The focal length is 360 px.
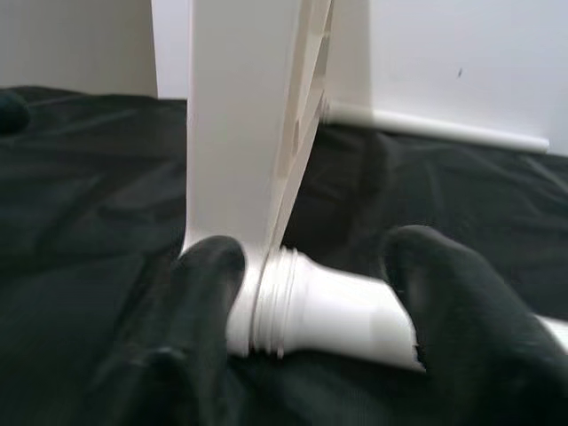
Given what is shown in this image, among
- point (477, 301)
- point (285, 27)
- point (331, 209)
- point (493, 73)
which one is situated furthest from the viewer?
point (493, 73)

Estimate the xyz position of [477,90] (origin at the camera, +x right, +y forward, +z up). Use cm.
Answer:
(28.7, 52.3, 17.1)

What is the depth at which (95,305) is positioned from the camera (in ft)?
0.537

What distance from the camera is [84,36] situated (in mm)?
842

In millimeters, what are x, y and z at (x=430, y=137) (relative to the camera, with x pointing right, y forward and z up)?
(232, 559, 110)

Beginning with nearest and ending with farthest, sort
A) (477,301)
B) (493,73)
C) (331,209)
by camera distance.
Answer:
(477,301) → (331,209) → (493,73)

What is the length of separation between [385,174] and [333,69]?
239 mm

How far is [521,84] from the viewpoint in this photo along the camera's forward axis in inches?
20.00

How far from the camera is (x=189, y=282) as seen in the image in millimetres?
71

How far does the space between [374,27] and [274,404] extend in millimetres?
535

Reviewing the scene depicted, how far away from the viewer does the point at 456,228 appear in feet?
0.928

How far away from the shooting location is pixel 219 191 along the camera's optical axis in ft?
0.476

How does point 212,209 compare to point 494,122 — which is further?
point 494,122

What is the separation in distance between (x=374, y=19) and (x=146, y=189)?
423mm

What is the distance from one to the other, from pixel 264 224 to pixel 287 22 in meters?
0.075

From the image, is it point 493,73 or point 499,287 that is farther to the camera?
point 493,73

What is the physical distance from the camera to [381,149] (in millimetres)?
492

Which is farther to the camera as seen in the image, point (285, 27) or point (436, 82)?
point (436, 82)

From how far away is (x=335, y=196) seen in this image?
1.045ft

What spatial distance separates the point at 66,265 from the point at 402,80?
20.10 inches

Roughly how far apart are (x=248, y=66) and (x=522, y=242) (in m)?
0.255

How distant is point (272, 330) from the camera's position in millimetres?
133

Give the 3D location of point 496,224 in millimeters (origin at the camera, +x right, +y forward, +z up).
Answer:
(179, 298, -15)
